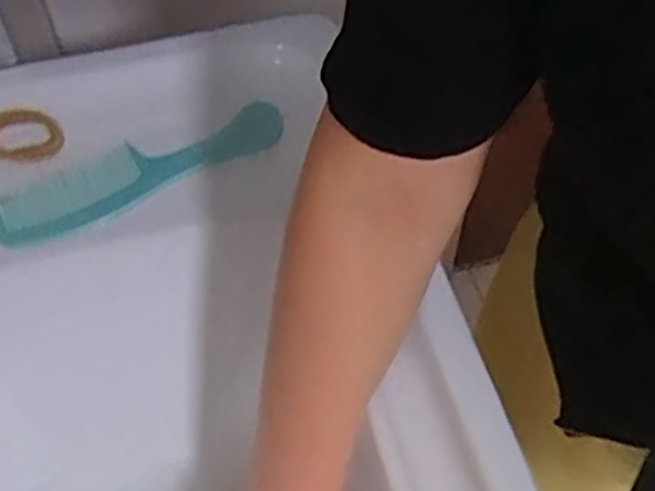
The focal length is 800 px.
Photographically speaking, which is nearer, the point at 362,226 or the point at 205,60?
the point at 362,226

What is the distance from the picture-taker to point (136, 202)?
0.586 metres

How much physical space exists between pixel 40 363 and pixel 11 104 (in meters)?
0.198

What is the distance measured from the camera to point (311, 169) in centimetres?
39.4

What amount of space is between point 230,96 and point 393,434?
289mm

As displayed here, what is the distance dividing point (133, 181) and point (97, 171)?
2.6 centimetres

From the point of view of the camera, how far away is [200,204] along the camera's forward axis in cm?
60.4

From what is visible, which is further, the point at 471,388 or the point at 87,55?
the point at 87,55

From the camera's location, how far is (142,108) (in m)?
0.607

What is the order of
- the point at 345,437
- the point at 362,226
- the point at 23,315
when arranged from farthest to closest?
the point at 23,315
the point at 345,437
the point at 362,226

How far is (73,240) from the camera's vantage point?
1.875ft

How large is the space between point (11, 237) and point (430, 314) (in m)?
0.302

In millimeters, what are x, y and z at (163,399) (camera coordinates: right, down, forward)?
(-123, 115, 603)

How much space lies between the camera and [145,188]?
0.591 metres

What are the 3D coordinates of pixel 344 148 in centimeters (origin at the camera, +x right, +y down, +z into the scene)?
(0.8, -4.5, 37.4)

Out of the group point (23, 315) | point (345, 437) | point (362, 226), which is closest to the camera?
point (362, 226)

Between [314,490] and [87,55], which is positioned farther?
[87,55]

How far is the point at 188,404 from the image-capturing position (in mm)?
611

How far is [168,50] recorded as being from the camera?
61.9 cm

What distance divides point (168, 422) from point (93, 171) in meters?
0.194

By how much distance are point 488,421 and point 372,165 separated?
17.2cm

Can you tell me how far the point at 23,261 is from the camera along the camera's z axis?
560 mm

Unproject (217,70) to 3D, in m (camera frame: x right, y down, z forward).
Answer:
(-0.084, -0.134, 0.615)
